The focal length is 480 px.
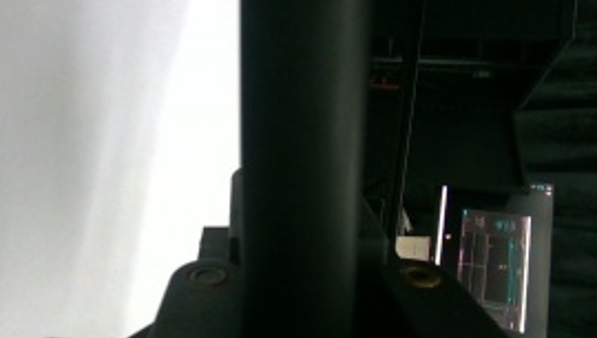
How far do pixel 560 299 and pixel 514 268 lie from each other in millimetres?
681

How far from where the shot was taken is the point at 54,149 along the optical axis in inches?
6.21

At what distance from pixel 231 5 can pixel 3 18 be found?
0.584 ft

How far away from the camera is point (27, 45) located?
14.2 cm

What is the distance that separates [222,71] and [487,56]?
1.749m

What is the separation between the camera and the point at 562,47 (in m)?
1.611

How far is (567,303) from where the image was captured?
208.7 centimetres

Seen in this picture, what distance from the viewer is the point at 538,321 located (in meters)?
1.538

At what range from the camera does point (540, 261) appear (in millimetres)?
1588

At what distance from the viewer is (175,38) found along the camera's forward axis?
0.233 meters

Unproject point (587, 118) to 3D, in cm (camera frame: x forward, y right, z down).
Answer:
(215.4, 120.3, -21.3)

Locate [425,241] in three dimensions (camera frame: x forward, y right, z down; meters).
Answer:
(1.371, 0.347, 0.202)

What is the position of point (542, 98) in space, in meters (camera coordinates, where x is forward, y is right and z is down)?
(2.175, 1.036, -0.302)

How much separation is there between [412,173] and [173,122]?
169.2 centimetres

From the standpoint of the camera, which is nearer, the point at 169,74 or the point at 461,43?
the point at 169,74

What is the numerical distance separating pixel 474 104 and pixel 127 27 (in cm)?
195.1

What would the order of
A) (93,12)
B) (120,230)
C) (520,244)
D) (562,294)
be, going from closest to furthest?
(93,12) < (120,230) < (520,244) < (562,294)

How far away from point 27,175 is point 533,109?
7.583 feet

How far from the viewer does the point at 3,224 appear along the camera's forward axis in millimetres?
139

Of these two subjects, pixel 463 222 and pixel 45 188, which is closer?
pixel 45 188

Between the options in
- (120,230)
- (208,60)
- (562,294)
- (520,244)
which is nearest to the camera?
(120,230)

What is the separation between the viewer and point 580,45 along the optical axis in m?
2.201

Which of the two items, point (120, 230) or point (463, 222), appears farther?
point (463, 222)
